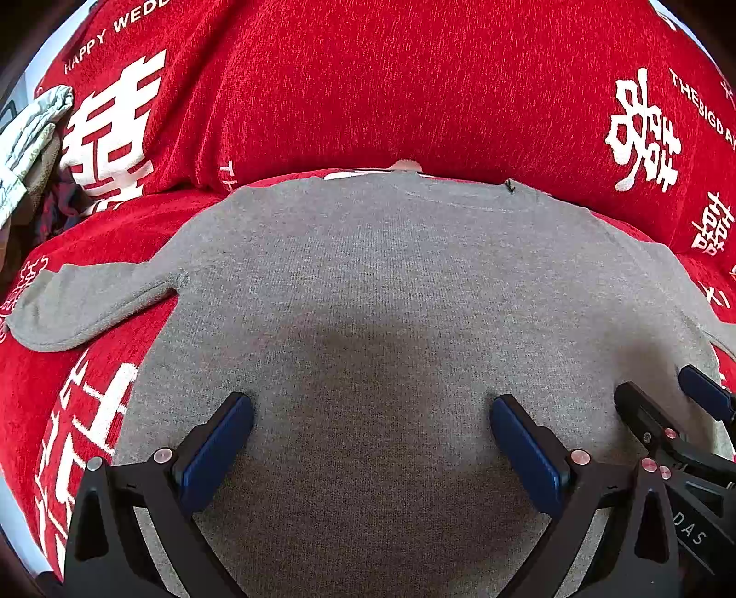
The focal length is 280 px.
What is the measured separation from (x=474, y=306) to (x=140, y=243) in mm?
350

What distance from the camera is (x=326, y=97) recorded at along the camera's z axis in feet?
0.774

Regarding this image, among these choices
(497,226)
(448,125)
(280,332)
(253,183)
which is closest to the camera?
(280,332)

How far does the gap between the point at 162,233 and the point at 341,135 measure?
0.791ft

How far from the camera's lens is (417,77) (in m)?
0.209

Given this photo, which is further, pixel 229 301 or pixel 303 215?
pixel 303 215

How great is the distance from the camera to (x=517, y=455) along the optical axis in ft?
0.258

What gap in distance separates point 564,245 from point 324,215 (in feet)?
0.648

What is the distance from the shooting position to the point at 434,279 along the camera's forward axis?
0.157 meters

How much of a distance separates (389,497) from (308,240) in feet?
0.515

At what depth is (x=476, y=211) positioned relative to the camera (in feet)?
0.730

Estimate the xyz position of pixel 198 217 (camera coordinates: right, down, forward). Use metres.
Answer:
(-0.163, -0.091, 0.222)

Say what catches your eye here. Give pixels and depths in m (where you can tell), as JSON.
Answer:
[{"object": "crumpled pale grey-white cloth", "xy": [28, 138]}, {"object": "small grey knitted long-sleeved sweater", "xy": [391, 285], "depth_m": 0.153}]

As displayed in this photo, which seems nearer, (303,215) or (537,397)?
(537,397)

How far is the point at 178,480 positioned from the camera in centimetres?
5.4

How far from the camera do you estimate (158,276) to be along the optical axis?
15.0 cm

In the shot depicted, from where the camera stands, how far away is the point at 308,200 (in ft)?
0.747

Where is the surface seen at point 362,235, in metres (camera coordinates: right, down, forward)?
(-0.006, -0.053, 0.187)
